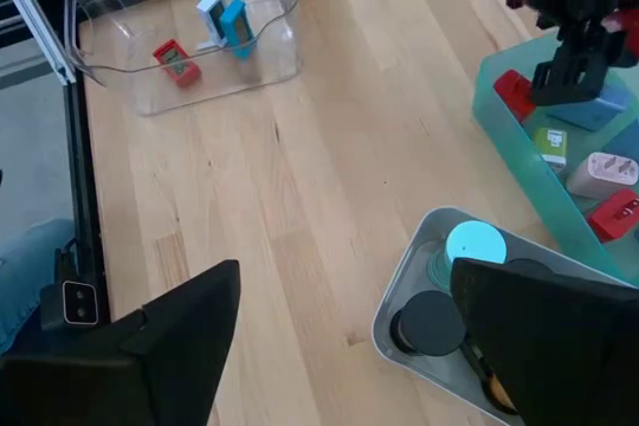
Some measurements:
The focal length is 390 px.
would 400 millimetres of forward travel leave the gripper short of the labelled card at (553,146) No.
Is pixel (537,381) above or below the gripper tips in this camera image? In the camera image, pixel (537,381) is below the gripper tips.
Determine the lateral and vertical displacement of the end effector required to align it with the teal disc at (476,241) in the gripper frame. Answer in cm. Shift 11.3 centimetres right and 7.0 centimetres down.
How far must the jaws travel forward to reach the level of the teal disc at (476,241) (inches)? About 6.8 inches along the axis.
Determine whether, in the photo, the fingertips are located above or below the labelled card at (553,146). The fingertips appear below the labelled card at (553,146) in the photo.
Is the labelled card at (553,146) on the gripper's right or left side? The labelled card at (553,146)? right.
